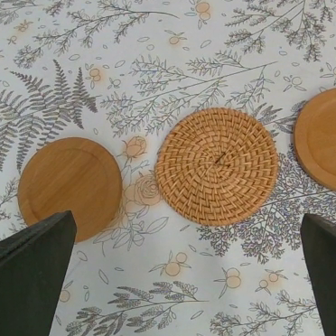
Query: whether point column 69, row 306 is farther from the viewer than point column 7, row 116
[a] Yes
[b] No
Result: [b]
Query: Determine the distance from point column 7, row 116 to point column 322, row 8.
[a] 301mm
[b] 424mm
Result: [a]
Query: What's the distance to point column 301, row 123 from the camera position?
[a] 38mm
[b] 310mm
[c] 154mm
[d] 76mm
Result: [b]
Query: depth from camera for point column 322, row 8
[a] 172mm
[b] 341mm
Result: [b]
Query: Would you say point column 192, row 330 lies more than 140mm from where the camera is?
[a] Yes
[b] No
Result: [a]
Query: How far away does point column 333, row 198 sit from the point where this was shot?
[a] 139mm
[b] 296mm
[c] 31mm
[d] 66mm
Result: [b]
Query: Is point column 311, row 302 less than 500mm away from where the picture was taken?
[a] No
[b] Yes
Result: [b]
